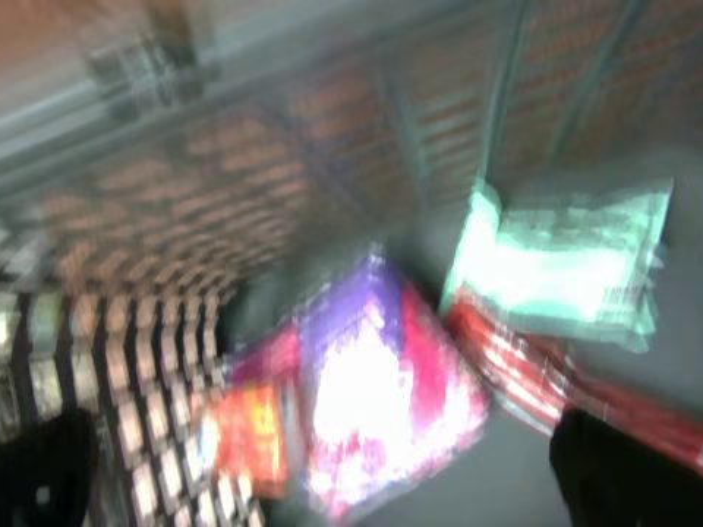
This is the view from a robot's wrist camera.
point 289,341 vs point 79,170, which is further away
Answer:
Point 289,341 is the more distant one.
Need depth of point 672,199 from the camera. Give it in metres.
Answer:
About 0.305 m from the camera.
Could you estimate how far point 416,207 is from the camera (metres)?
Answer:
Around 0.310 m.
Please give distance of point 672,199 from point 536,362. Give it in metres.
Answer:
Looks like 0.131 m.
